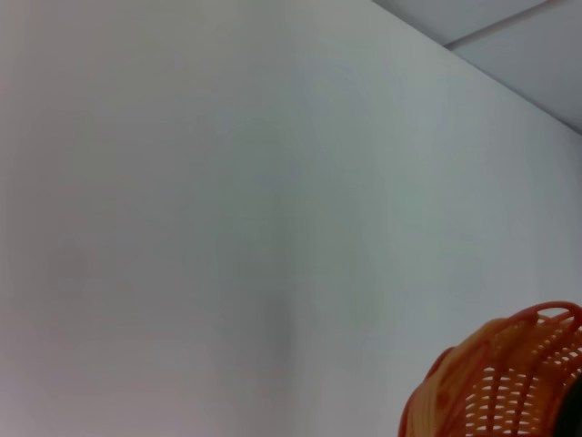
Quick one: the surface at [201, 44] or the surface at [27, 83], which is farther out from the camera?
surface at [201, 44]
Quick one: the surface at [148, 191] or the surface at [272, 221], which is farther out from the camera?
surface at [272, 221]
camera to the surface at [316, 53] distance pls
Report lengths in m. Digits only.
0.385
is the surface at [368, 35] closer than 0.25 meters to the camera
No.
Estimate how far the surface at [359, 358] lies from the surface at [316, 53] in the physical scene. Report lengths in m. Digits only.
0.210
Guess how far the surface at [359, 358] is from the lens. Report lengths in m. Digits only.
0.377
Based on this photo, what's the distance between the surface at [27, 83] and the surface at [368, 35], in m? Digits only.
0.259
